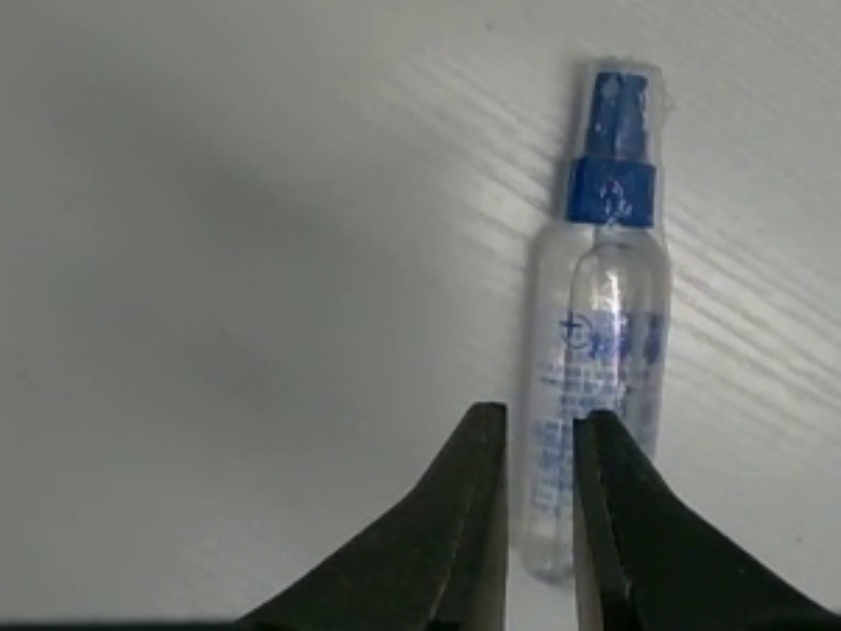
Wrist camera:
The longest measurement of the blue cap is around 40 millimeters.
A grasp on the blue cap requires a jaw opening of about 19 millimeters.
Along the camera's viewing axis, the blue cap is 270 millimeters out.
